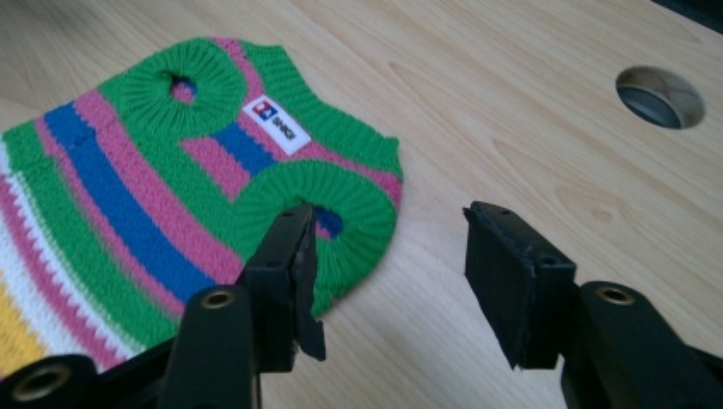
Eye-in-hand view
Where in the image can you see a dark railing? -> not in this picture
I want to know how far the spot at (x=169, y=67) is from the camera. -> approximately 20.3 cm
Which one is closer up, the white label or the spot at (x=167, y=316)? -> the spot at (x=167, y=316)
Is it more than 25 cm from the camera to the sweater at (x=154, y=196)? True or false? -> false
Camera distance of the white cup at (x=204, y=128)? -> no white cup in view
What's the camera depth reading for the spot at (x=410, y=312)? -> approximately 15.5 cm
